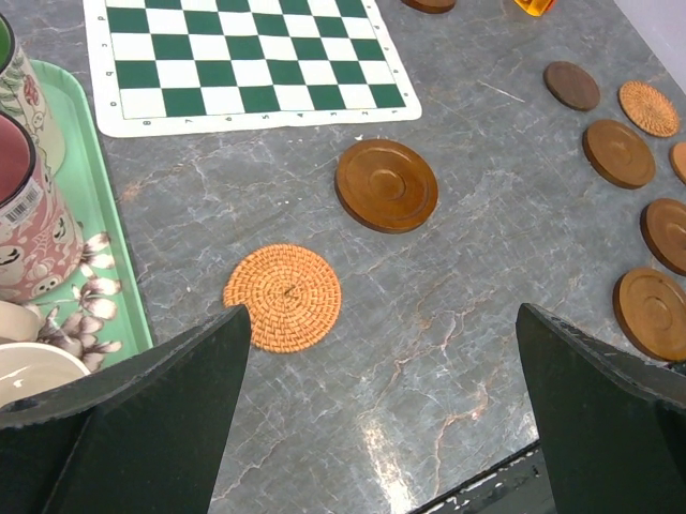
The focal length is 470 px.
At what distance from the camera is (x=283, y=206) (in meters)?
0.449

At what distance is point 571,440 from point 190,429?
86 mm

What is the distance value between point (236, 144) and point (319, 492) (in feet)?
1.058

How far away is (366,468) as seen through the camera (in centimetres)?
36.3

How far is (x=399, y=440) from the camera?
37.8 centimetres

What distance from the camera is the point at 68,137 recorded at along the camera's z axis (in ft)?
1.402

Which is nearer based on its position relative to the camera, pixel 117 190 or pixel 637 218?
pixel 117 190

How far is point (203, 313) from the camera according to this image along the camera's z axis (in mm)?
390

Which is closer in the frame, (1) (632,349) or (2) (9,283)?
(2) (9,283)

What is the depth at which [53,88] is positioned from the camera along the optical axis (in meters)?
0.443

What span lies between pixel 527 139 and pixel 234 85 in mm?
356

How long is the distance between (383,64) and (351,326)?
0.335 m

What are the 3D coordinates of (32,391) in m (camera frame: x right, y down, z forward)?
(-0.175, 0.077, 0.280)

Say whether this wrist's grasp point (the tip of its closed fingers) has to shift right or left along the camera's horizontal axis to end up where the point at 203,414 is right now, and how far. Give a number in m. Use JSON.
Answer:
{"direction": "left", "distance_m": 0.046}

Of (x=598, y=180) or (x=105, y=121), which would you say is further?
(x=598, y=180)

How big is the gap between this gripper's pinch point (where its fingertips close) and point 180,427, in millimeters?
69

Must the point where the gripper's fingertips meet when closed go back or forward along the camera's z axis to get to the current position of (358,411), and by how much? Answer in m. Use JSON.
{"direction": "forward", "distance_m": 0.233}

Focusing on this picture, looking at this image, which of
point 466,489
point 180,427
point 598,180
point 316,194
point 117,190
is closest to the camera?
point 180,427

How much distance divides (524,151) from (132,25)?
0.459 metres

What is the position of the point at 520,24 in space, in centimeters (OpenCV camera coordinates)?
(26.8, -35.2, 67.5)

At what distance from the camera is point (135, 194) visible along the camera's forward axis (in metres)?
0.422

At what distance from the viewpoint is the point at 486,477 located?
0.379 m

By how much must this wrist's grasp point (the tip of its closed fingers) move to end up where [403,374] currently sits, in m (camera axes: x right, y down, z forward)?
(0.041, 0.084, 0.254)

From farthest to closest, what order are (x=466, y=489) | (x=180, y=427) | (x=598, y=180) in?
(x=598, y=180)
(x=466, y=489)
(x=180, y=427)

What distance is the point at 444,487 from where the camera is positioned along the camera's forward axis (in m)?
0.368

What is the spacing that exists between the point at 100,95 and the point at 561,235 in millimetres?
496

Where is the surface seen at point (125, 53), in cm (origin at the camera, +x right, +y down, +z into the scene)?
(-21.4, -20.4, 48.4)
